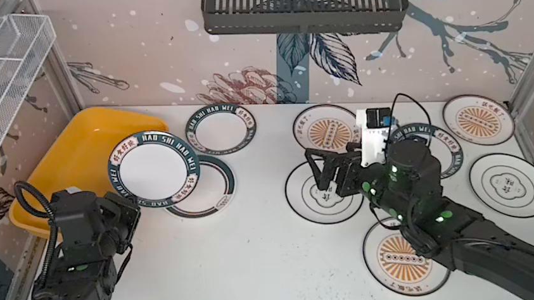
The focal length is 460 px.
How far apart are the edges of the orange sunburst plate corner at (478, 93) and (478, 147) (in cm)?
17.3
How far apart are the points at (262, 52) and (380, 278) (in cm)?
59.5
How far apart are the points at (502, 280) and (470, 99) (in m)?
0.68
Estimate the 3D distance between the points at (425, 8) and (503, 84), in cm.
33.5
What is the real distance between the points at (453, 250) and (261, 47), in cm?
71.7
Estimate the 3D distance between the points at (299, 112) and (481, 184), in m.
0.47
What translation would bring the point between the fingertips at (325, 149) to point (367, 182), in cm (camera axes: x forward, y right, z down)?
-10.3, 5.2, 5.1
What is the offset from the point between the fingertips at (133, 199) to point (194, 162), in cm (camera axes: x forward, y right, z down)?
7.7, 10.1, -6.8
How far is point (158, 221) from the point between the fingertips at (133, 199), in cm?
15.1
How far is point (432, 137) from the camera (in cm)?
116.0
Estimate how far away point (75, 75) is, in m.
1.18
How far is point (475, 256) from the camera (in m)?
0.57
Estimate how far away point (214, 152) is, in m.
1.12
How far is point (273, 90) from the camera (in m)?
1.23
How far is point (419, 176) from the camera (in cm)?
59.6
